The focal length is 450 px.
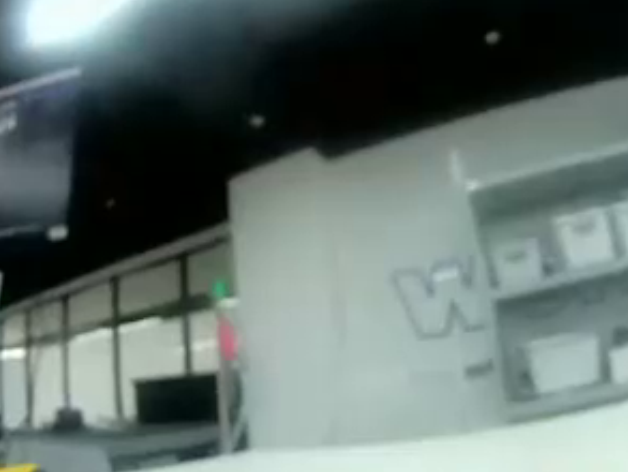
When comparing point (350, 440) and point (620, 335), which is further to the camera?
point (350, 440)

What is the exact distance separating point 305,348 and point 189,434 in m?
0.924

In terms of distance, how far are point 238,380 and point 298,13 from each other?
230.2 centimetres

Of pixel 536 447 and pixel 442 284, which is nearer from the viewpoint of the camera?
pixel 536 447

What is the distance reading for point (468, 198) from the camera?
219.8 cm

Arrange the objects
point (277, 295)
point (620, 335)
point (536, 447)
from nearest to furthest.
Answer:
point (536, 447) < point (620, 335) < point (277, 295)

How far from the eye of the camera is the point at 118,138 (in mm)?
2969

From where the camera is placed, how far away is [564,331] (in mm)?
2361

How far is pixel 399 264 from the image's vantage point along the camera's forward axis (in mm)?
2946

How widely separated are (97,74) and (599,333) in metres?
3.325

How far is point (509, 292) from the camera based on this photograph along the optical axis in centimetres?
204.7

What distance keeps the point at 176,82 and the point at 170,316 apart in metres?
2.408

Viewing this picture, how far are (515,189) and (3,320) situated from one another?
5.657 meters

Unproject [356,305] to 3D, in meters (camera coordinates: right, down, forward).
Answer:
(0.286, 0.456, 2.975)

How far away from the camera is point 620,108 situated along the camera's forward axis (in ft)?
8.350

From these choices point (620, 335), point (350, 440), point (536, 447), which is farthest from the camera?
point (350, 440)

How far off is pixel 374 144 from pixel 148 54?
1.705m

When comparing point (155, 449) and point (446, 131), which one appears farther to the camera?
point (446, 131)

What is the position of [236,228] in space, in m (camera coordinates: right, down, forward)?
(-0.567, -0.057, 3.341)

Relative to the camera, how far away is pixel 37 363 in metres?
4.422

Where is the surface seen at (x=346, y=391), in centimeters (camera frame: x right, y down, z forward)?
(21.6, 98.8, 279.6)

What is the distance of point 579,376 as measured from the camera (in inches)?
77.70

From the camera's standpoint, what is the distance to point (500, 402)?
2.424 metres
